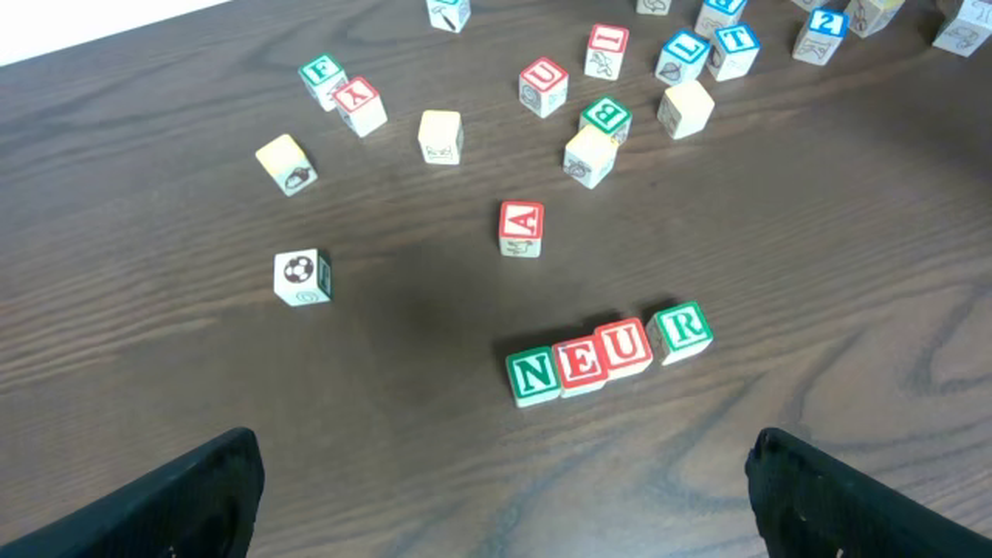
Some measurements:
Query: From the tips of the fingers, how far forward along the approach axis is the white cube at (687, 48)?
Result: Around 388 mm to go.
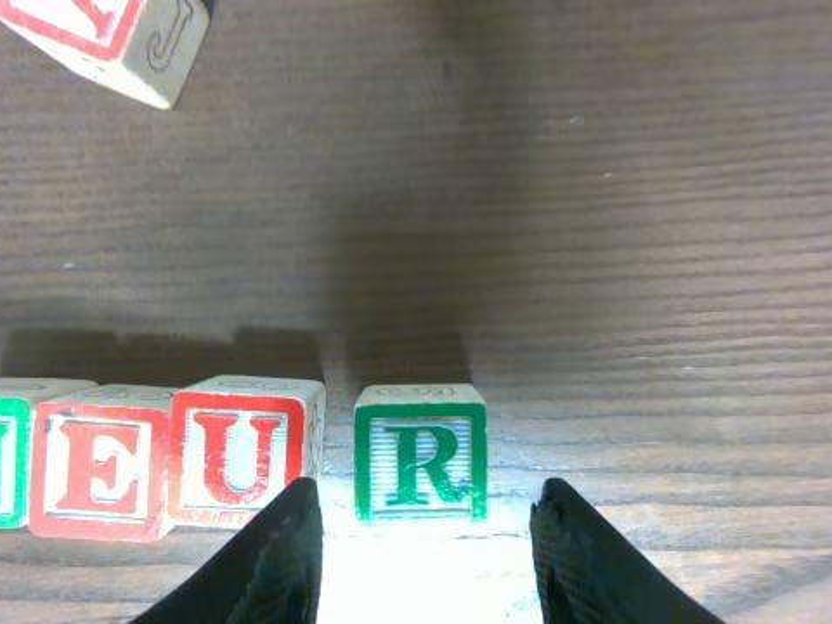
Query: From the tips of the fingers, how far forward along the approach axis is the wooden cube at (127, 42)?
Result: Around 66 mm to go.
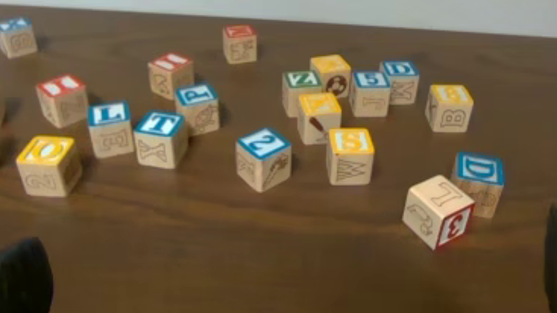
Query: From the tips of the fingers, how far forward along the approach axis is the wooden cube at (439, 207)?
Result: Around 178 mm to go.
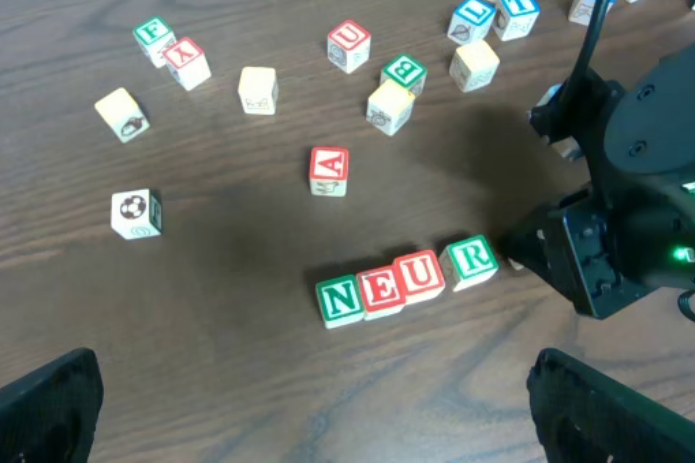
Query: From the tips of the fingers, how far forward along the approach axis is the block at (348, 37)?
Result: Around 370 mm to go.
